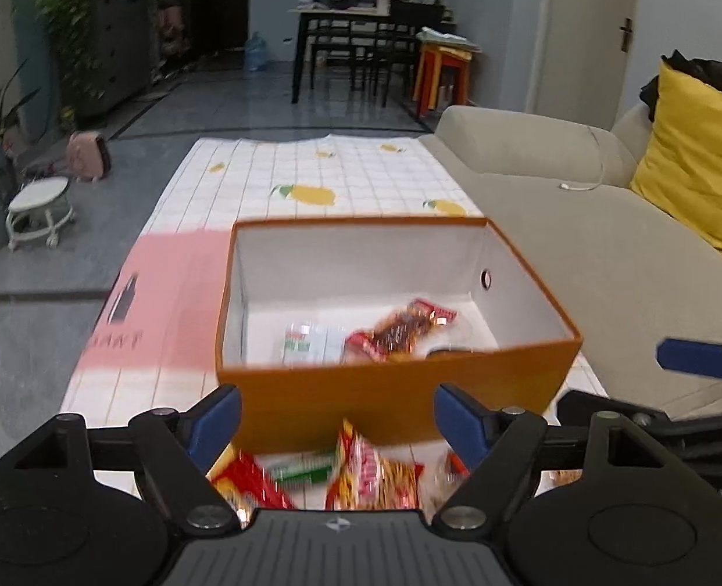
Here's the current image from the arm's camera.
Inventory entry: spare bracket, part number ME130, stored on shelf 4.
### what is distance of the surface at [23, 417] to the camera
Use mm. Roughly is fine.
740 mm.

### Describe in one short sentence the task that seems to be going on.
A robot or hand-held gripper seems to be sorting packets into or out of an open box.

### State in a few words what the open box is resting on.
A table with a patterned cloth

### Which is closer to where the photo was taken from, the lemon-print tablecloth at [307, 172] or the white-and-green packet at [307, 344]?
The white-and-green packet sits closer.

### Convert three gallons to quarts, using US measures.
12 quarts

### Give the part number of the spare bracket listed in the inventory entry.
ME130

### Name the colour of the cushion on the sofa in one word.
Yellow

